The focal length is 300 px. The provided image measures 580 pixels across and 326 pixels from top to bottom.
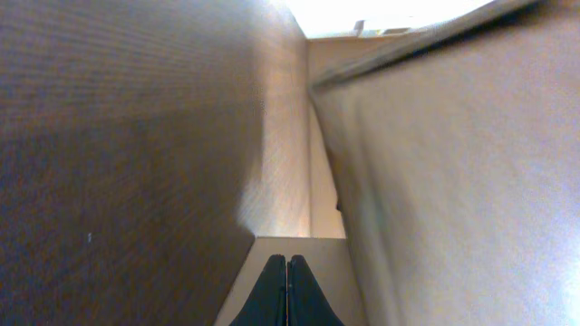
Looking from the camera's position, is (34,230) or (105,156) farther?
(105,156)

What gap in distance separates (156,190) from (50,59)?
0.062 meters

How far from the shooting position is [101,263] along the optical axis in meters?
0.095

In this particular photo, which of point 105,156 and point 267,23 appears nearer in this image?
point 105,156

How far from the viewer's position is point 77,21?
0.289ft

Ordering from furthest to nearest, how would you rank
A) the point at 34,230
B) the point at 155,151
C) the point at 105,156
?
1. the point at 155,151
2. the point at 105,156
3. the point at 34,230

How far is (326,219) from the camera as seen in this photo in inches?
36.55

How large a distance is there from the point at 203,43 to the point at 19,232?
5.35 inches

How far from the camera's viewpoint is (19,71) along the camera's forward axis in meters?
0.072

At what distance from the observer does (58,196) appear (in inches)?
3.18

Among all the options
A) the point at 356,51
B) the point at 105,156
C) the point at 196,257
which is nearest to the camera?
the point at 105,156

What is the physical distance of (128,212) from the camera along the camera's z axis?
108 mm

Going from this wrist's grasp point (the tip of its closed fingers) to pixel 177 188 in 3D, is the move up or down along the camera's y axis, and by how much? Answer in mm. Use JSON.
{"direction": "up", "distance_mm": 22}

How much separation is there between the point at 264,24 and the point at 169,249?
0.901 ft

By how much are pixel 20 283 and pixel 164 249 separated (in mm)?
60

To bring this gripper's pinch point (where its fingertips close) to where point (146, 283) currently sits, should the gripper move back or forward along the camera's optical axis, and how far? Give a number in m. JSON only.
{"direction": "forward", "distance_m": 0.022}

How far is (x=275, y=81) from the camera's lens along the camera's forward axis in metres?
0.377

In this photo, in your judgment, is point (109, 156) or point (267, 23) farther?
point (267, 23)

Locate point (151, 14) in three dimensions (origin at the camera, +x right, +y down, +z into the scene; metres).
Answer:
(-0.059, -0.064, 0.124)

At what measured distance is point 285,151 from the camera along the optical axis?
0.446m

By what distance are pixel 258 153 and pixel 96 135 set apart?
0.201 meters

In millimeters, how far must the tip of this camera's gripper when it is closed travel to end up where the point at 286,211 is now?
357

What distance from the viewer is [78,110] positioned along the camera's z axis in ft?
0.288

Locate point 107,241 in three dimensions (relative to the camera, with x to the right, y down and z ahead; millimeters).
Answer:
(-62, 26, 98)

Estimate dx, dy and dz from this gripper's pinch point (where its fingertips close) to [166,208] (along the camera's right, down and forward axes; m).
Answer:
(-0.055, -0.013, 0.037)

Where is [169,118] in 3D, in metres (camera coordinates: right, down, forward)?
(-0.057, -0.021, 0.136)

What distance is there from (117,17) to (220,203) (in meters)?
0.120
